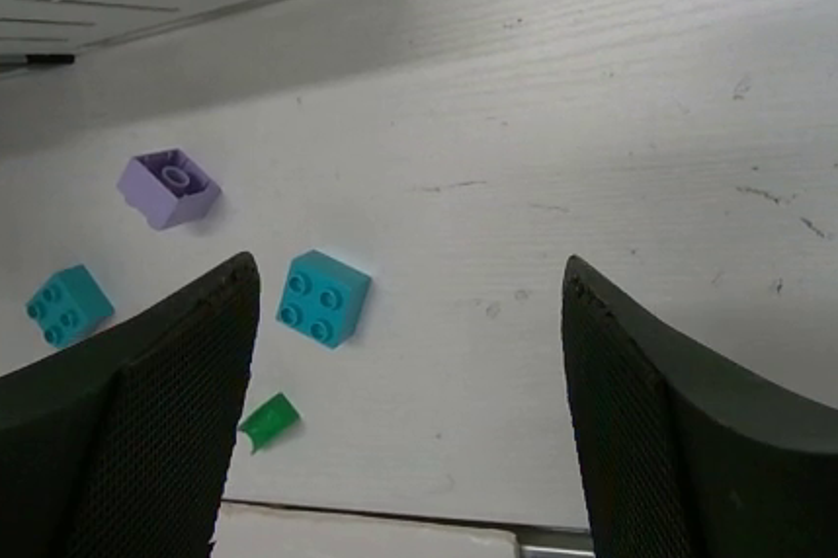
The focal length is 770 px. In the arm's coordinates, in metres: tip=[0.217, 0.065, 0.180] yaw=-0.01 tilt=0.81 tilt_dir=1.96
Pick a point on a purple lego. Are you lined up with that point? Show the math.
Purple lego: at (163, 186)
Spot straight below the gripper: (585, 170)
Offset right in the image ≈ -0.184 m
Offset up in the image ≈ -0.015 m
Image right, in the arm's axes = (cos(yaw), sin(yaw)) = (cos(-0.01), sin(-0.01)) = (1.000, -0.010)
Image up, in the arm's axes = (-sin(yaw), cos(yaw)) = (0.010, 1.000)
Move = offset right × image right + offset up × image up = -0.184 × (1.000, -0.010) + (-0.015) × (0.010, 1.000) = (-0.184, -0.013) m
New position = tip + move = (0.217, 0.065) + (-0.184, -0.013) = (0.033, 0.052) m
Distance to move = √((-0.184)² + (-0.013)²) = 0.184 m
Lined up (within 0.02 m)? 0.184 ≥ 0.02, so no
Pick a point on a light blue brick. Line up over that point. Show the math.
Light blue brick: at (325, 291)
Spot straight below the gripper: (585, 170)
Offset right in the image ≈ -0.107 m
Offset up in the image ≈ -0.058 m
Image right, in the arm's axes = (cos(yaw), sin(yaw)) = (cos(-0.01), sin(-0.01)) = (1.000, -0.010)
Image up, in the arm's axes = (-sin(yaw), cos(yaw)) = (0.010, 1.000)
Move = offset right × image right + offset up × image up = -0.107 × (1.000, -0.010) + (-0.058) × (0.010, 1.000) = (-0.108, -0.057) m
New position = tip + move = (0.217, 0.065) + (-0.108, -0.057) = (0.109, 0.008) m
Distance to move = √((-0.108)² + (-0.057)²) = 0.122 m
Already lined up (within 0.02 m)? 0.122 ≥ 0.02, so no
